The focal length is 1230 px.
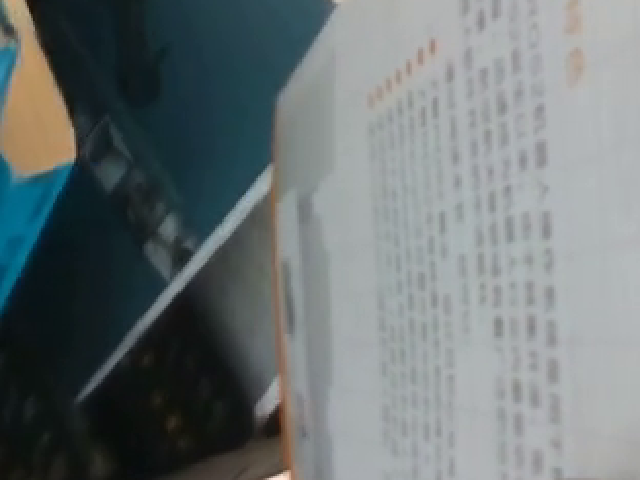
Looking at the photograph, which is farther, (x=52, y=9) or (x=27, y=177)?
(x=52, y=9)

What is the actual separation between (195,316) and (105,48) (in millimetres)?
132

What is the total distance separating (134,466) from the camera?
56.5cm

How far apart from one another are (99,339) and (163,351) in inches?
2.02

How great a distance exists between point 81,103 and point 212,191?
3.00 inches

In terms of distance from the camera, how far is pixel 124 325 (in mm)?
486

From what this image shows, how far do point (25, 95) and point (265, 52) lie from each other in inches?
4.04

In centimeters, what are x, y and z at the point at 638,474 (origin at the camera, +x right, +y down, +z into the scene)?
(2.7, 2.0, 11.0)

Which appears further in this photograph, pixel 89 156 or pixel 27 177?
pixel 89 156

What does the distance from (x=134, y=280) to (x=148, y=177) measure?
0.044 meters

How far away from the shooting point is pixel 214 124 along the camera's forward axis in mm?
430

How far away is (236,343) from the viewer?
52.6 centimetres

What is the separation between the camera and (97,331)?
498mm

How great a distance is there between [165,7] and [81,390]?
6.78 inches

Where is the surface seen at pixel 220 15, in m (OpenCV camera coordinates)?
(-0.034, -0.076, 0.418)

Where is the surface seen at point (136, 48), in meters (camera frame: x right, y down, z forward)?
(-0.067, -0.070, 0.449)

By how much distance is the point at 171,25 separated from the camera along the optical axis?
1.428 feet

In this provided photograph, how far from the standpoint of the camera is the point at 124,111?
460mm

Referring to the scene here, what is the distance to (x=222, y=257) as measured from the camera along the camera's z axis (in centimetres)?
52.2

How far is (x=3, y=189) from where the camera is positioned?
13.29 inches
